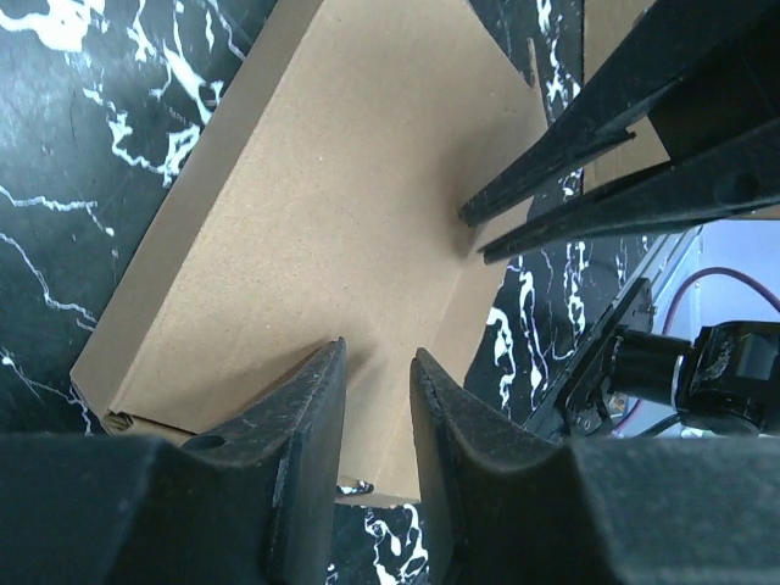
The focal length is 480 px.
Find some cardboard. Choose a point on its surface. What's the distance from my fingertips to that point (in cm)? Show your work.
Where the fingertips would meet: at (375, 356), depth ≈ 14.9 cm
Cardboard: at (305, 230), depth ≈ 14.3 cm
Forward = object depth - fingertip depth = 14.3 - 14.9 = -0.6 cm
Right of the fingertips ≈ -2.1 cm
Down from the fingertips ≈ -3.8 cm
Straight-line distance = √(forward² + right² + down²) = √((-0.6)² + (-2.1)² + (-3.8)²) = 4.4 cm
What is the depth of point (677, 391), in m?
0.391
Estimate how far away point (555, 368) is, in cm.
38.5
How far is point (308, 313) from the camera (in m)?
0.147
